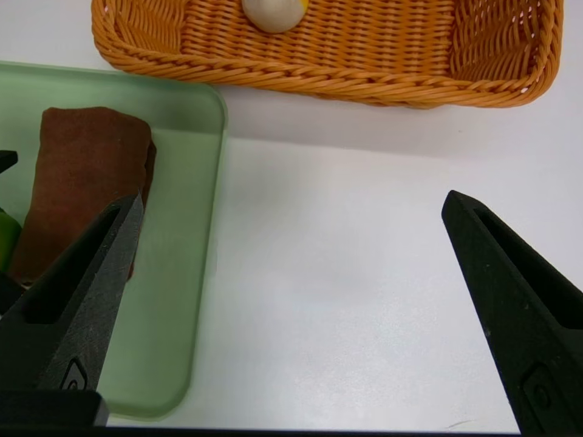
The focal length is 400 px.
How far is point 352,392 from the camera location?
30.2cm

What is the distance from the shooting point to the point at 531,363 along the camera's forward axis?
3.05 inches

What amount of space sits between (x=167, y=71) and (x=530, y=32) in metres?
0.23

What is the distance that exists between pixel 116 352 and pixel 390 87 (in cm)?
27.4

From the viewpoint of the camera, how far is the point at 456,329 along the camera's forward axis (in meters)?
0.32

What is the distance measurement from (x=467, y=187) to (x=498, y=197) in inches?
1.04

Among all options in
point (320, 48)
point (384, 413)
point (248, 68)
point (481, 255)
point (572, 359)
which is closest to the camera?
point (572, 359)

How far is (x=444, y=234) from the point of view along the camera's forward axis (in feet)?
1.07

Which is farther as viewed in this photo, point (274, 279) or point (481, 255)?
point (274, 279)

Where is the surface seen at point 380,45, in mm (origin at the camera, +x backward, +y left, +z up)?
(-334, -73, 143)

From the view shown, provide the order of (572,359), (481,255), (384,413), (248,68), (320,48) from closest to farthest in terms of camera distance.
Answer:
(572,359), (481,255), (248,68), (384,413), (320,48)

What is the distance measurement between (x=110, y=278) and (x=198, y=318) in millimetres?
223

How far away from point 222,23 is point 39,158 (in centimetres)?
18.3

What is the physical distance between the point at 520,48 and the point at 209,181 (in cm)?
23.7

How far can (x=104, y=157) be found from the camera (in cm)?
26.6

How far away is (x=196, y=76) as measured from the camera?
245mm

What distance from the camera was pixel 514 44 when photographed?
275mm

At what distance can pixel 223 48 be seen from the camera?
324 mm

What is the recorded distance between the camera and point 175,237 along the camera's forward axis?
311mm

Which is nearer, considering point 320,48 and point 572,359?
point 572,359

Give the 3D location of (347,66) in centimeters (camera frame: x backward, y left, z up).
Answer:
(-33.1, -4.6, 12.6)

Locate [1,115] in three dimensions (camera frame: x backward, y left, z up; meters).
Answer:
(-0.318, 0.251, 0.090)

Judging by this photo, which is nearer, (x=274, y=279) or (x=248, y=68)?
(x=248, y=68)
